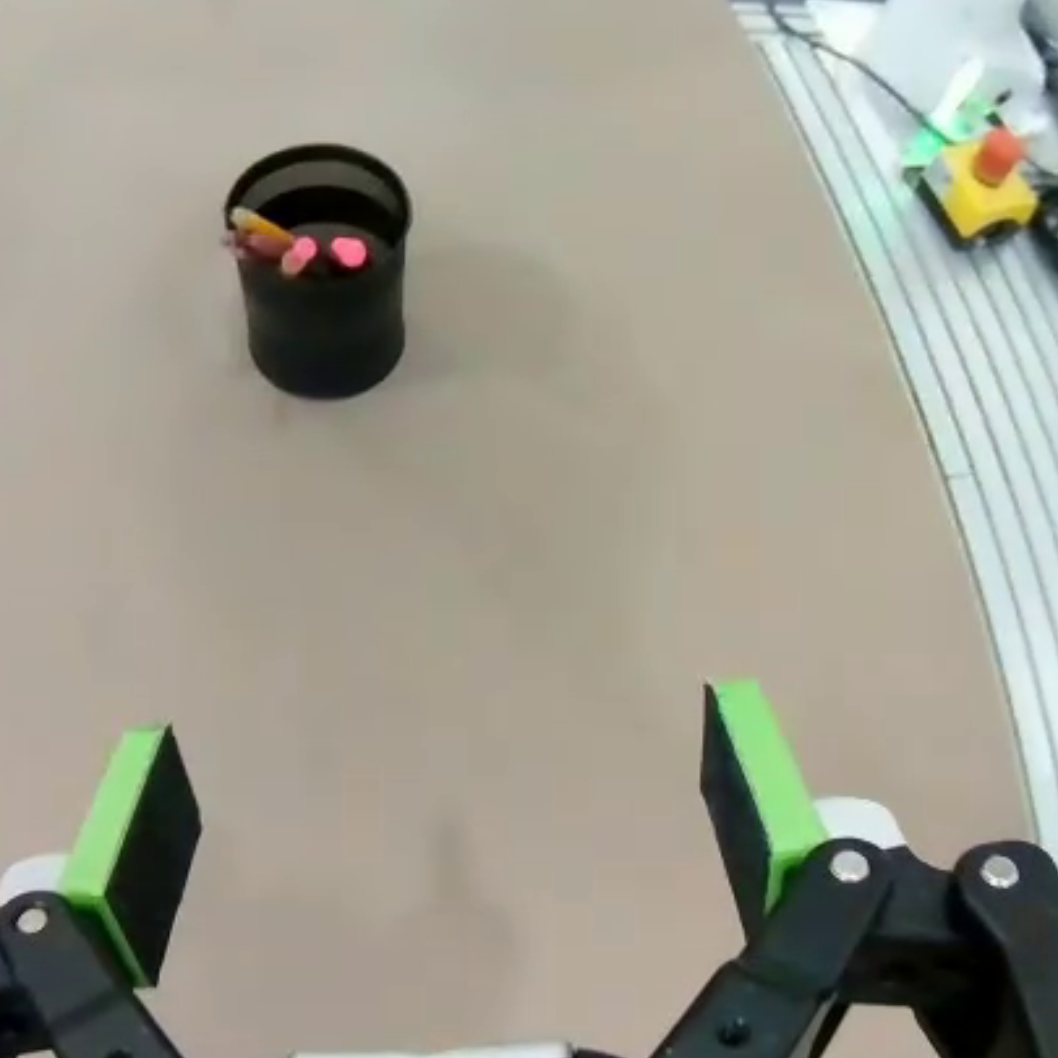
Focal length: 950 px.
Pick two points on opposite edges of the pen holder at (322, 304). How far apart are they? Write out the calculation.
Real size ~ 12.3 cm
Edge pixels: (318, 144), (318, 398)
Size in the image = 398 - 144 = 254 px
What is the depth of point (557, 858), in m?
0.38
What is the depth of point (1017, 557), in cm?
60.5
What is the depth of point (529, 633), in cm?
42.8
